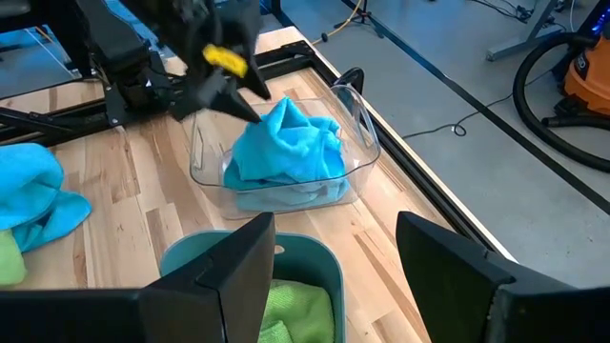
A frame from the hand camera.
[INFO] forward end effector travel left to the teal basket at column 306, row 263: 195 mm.
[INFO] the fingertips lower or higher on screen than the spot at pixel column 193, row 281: Higher.
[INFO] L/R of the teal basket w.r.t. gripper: Left.
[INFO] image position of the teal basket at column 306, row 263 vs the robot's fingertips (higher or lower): Lower.
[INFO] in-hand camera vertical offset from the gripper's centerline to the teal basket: Down by 165 mm.
